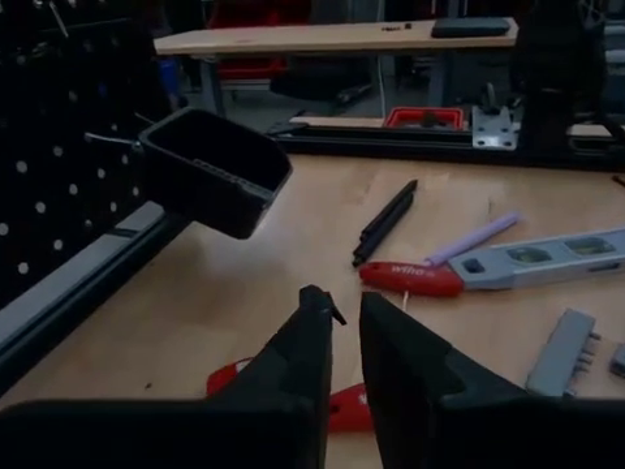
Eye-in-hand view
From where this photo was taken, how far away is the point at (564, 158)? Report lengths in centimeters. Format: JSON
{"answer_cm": 50.8}
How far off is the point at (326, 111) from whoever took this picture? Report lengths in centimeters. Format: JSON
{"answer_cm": 249.3}
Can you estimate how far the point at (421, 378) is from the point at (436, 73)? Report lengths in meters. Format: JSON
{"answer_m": 2.152}
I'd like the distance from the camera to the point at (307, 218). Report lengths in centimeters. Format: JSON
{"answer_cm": 45.1}
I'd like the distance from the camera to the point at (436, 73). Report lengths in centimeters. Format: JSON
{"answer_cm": 199.0}
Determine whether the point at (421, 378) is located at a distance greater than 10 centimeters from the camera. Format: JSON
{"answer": false}
